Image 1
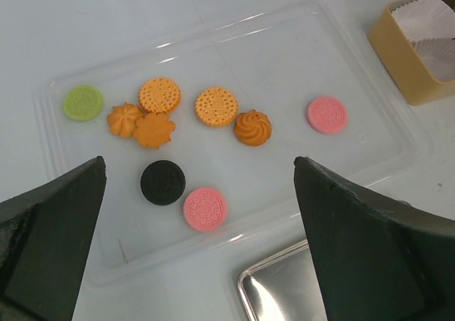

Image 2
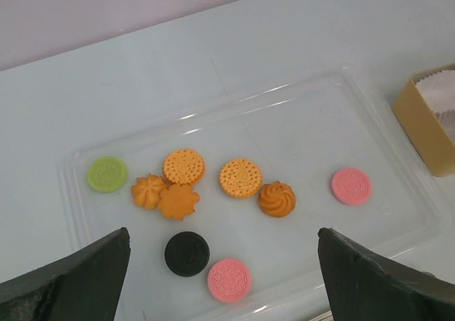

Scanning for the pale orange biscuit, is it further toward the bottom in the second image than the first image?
yes
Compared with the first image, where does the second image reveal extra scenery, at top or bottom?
top
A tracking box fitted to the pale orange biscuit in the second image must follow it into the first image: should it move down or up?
up
